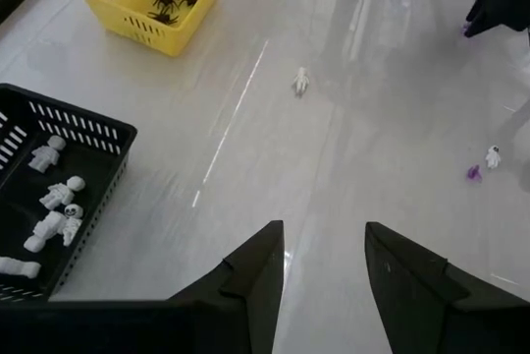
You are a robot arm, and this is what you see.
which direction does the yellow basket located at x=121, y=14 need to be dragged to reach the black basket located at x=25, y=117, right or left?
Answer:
left
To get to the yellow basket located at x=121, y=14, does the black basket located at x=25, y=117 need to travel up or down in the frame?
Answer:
up
